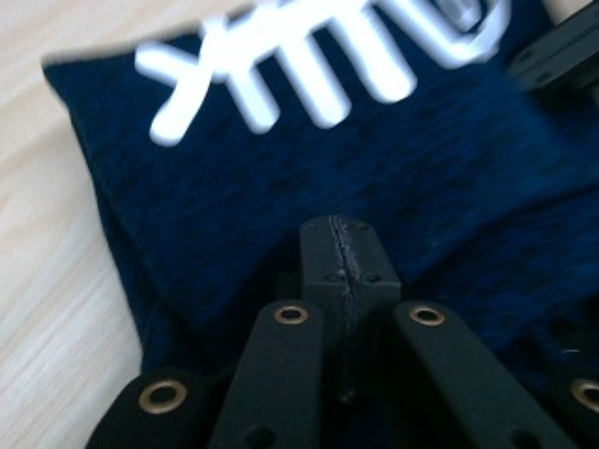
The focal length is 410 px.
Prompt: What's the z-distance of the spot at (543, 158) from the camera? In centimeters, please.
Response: 10.2

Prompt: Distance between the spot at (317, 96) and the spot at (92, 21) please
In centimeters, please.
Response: 12.3

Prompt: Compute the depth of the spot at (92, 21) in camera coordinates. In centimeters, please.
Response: 17.9

